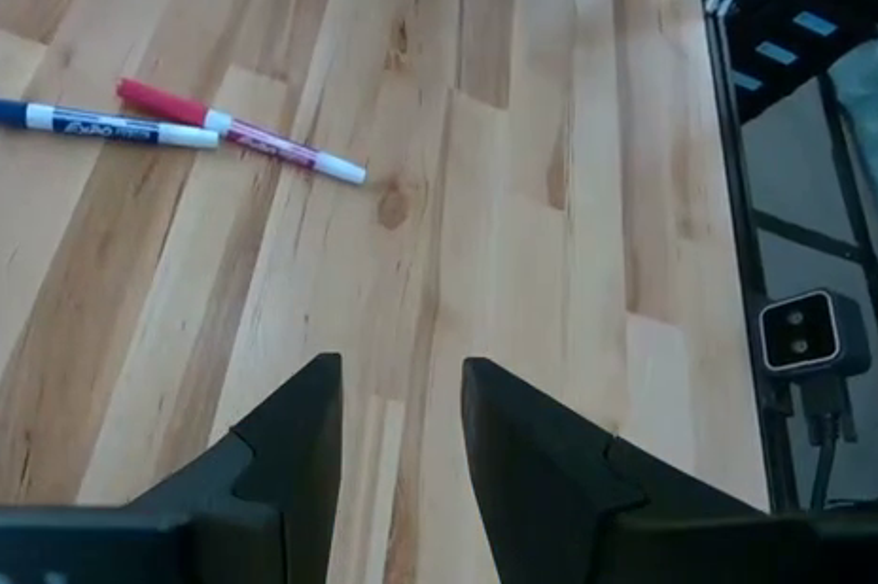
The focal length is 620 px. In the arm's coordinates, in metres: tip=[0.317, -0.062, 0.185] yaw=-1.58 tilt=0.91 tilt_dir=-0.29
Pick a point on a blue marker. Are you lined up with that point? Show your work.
Blue marker: at (27, 116)
Going straight down, the gripper lands at: (243, 524)
Error right in the picture ≈ -0.123 m
Error up in the picture ≈ 0.173 m
Picture right, in the arm's axes = (cos(yaw), sin(yaw)) = (cos(-1.58), sin(-1.58)) = (-0.009, -1.000)
Picture up, in the arm's axes = (-sin(yaw), cos(yaw)) = (1.000, -0.009)
Move = error right × picture right + error up × picture up = -0.123 × (-0.009, -1.000) + 0.173 × (1.000, -0.009) = (0.174, 0.121) m
Target = tip + move = (0.317, -0.062) + (0.174, 0.121) = (0.491, 0.059) m
Distance to move = √(0.174² + 0.121²) = 0.212 m
Lined up (within 0.02 m)? 0.212 ≥ 0.02, so no
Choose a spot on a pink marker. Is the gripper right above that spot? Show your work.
Pink marker: at (158, 103)
Going straight down, the gripper lands at: (243, 524)
Error right in the picture ≈ -0.066 m
Error up in the picture ≈ 0.197 m
Picture right, in the arm's axes = (cos(yaw), sin(yaw)) = (cos(-1.58), sin(-1.58)) = (-0.009, -1.000)
Picture up, in the arm's axes = (-sin(yaw), cos(yaw)) = (1.000, -0.009)
Move = error right × picture right + error up × picture up = -0.066 × (-0.009, -1.000) + 0.197 × (1.000, -0.009) = (0.198, 0.064) m
Target = tip + move = (0.317, -0.062) + (0.198, 0.064) = (0.515, 0.002) m
Distance to move = √(0.198² + 0.064²) = 0.208 m
Lined up (within 0.02 m)? 0.208 ≥ 0.02, so no
